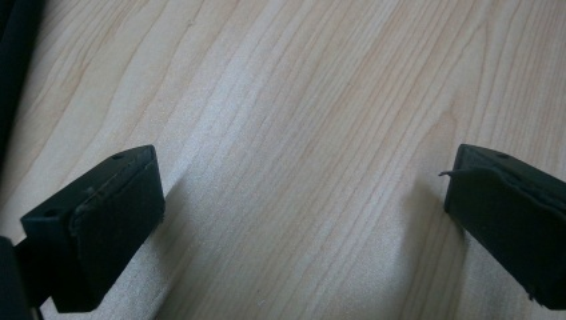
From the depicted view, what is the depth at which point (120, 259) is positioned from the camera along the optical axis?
0.212 ft

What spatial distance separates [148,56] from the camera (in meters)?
0.121

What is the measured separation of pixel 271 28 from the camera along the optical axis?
127 millimetres

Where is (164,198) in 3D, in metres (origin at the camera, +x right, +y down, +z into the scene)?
(-0.040, 0.013, 0.098)

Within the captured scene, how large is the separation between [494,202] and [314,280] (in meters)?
0.053

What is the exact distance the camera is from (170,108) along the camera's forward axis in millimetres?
111

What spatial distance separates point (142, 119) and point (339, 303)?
0.094 meters

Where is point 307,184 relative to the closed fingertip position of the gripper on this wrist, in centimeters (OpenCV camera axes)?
(-0.1, 0.6, -1.2)

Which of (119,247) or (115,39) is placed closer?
(119,247)

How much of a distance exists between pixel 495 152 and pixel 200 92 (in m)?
0.099

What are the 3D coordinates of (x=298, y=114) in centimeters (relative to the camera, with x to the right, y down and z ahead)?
(0.6, -1.8, 11.0)

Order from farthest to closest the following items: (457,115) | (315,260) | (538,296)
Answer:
(457,115) → (315,260) → (538,296)

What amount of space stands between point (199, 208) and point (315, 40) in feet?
0.277

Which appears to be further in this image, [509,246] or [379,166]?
[379,166]

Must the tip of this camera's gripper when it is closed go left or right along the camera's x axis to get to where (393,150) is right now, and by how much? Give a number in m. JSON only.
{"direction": "right", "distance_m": 0.030}

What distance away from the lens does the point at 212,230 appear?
0.094 m

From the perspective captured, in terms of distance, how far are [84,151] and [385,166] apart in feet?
0.354

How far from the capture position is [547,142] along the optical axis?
10.6cm

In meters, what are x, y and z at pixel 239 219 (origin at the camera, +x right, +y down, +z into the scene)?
(-0.014, 0.019, 0.095)

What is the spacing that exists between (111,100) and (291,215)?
83 mm

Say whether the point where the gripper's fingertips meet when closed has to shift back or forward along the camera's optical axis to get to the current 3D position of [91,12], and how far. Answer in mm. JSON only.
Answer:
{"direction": "forward", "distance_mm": 20}

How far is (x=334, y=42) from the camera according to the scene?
0.407 ft

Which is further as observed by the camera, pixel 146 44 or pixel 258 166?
pixel 146 44

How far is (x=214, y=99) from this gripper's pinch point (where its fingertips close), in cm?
4.5

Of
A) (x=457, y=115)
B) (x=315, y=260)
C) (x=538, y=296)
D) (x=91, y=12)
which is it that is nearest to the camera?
(x=538, y=296)

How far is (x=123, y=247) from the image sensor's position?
66mm

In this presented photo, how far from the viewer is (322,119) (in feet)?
0.359
